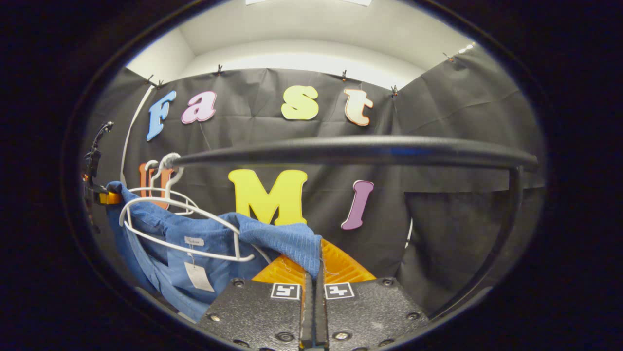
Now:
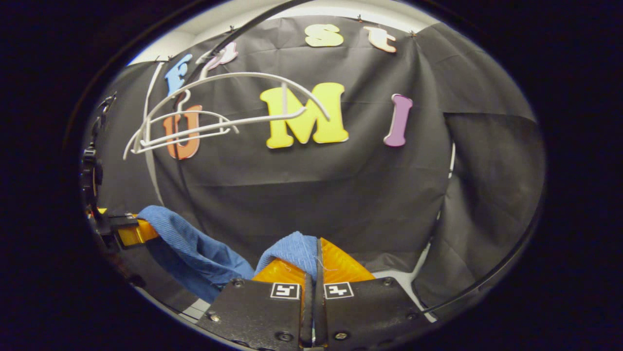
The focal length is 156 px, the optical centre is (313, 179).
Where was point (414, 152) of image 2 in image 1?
[372, 230]
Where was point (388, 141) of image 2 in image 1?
[345, 226]
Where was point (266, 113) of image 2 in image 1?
[233, 194]
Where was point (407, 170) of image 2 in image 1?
[363, 248]
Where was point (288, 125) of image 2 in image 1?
[251, 208]
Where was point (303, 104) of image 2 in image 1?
[267, 191]
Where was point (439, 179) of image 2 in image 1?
[396, 250]
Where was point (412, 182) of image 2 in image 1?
[367, 257]
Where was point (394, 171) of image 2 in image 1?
[350, 250]
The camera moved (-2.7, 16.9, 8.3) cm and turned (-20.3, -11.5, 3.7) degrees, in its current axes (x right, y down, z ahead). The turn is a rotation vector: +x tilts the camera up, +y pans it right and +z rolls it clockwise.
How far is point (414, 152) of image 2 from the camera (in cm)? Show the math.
Match in image 1: (372, 230)
Lens distortion: too large to triangulate
Depth ≈ 61.5 cm
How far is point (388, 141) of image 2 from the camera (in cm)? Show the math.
Match in image 1: (345, 226)
Lens distortion: too large to triangulate
Depth ≈ 61.0 cm
